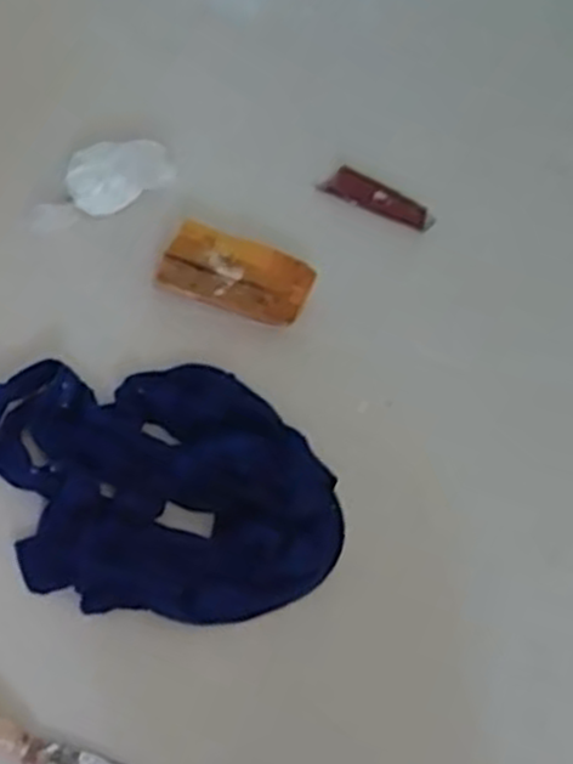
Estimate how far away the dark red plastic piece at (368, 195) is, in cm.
108.5
